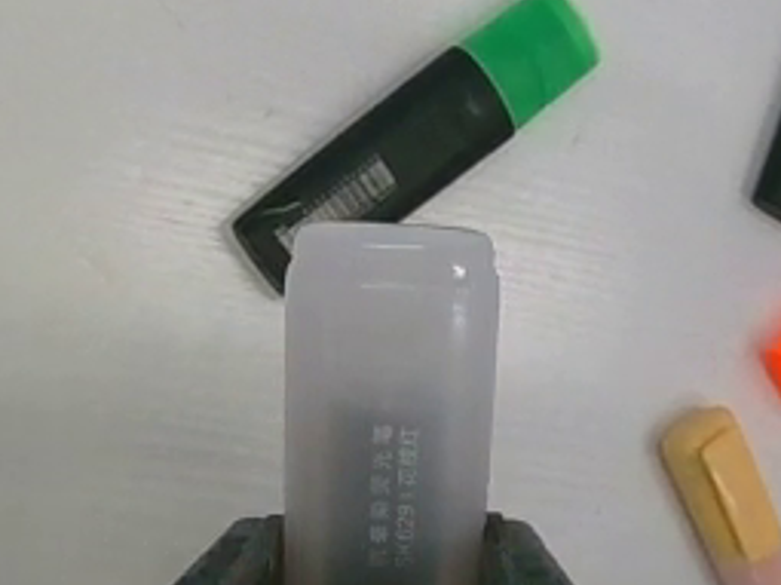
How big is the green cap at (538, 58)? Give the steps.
True size: about 2.4 cm
Opposite edges: (505, 13), (561, 90)
Size in pixels = sqrt((561 - 505)^2 + (90 - 13)^2) = 95 px
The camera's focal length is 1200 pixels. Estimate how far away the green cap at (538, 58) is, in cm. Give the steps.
Depth = focal length * true size / size in pixels = 1200 * 2.4 / 95 = 30.3 cm
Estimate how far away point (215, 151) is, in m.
0.29
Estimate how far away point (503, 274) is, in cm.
32.0
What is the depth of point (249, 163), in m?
0.29
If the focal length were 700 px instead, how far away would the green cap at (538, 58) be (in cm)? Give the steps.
Depth = focal length * true size / size in pixels = 700 * 2.4 / 95 = 17.7 cm
